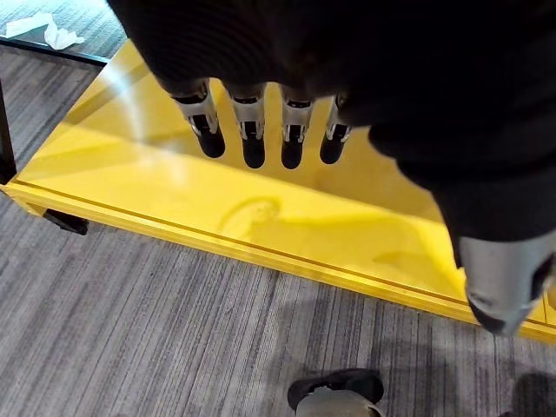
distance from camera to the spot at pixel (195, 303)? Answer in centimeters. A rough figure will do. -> Around 57 centimeters.
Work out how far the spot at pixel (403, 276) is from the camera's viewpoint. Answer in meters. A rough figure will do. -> Around 0.37 meters.
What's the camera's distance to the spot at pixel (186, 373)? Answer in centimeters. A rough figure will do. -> Around 52 centimeters.
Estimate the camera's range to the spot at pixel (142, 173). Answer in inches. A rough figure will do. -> Around 16 inches.
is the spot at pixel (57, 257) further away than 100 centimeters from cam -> No.
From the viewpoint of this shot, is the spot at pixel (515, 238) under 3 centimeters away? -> No.
